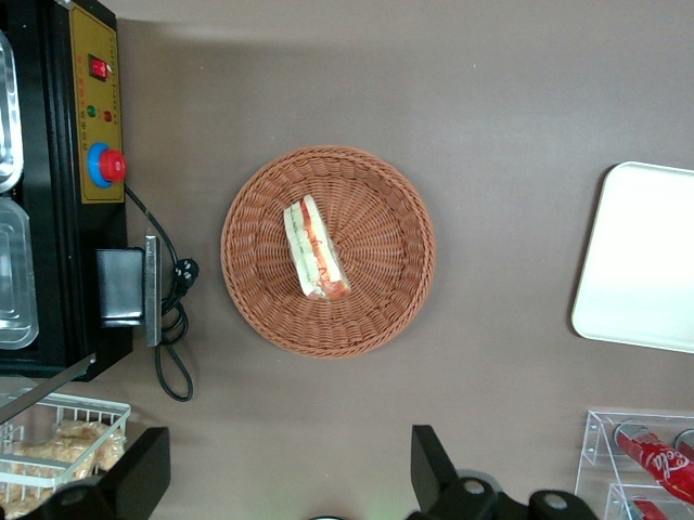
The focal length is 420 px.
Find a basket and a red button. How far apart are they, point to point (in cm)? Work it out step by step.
Basket: pixel (381, 216), depth ≈ 60.2 cm
Red button: pixel (106, 165), depth ≈ 52.7 cm
Offset in the image plane ≈ 35.5 cm
Depth offset = 60.2 − 52.7 = 7.5 cm
Distance = √(offset in the image plane² + depth offset²) = √(35.5² + 7.5²) = 36.3 cm
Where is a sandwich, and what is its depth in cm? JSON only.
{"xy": [315, 250], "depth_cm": 52.9}
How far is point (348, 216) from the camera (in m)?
0.601
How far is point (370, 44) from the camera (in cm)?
57.7
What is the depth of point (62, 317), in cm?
49.8
